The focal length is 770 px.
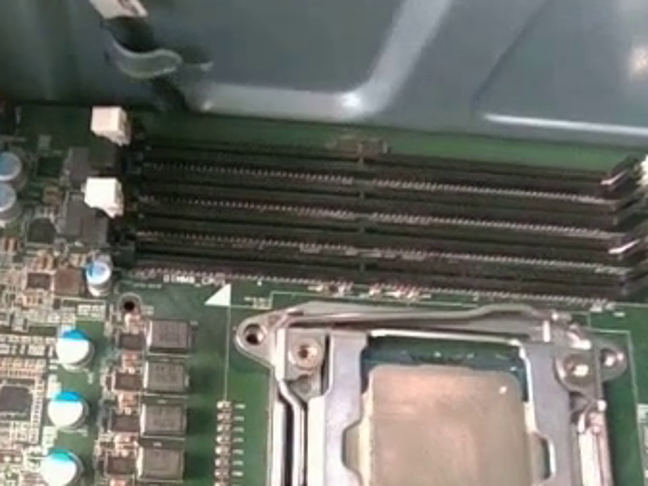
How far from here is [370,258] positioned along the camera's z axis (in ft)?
0.679

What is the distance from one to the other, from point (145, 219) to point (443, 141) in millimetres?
88

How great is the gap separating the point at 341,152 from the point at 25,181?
3.41 inches

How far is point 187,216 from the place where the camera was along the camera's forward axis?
0.200 m

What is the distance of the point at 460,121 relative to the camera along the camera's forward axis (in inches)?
8.80

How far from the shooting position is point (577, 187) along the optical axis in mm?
225

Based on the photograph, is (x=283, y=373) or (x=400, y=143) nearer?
(x=283, y=373)

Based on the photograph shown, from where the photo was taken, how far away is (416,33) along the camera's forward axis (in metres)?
0.188

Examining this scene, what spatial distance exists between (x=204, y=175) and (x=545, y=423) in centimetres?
10.7

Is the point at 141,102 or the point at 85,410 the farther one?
the point at 141,102

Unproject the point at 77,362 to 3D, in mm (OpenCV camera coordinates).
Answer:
(-59, 29, 176)

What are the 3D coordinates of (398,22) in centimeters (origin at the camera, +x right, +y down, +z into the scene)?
(1.7, -5.2, 18.6)

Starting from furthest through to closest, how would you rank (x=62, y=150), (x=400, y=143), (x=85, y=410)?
(x=400, y=143) → (x=62, y=150) → (x=85, y=410)

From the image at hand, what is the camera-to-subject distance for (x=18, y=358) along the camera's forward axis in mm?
181

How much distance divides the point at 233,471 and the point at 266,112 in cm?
9.9

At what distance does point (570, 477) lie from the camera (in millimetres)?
193

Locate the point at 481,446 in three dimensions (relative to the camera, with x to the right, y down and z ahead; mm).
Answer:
(37, 49, 189)

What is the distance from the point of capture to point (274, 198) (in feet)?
0.682

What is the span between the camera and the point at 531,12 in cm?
18.0

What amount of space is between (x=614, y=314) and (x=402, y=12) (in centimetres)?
10.0

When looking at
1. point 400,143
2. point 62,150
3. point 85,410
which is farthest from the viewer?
point 400,143

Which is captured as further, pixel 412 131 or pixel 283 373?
pixel 412 131

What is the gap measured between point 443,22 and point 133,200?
86 millimetres
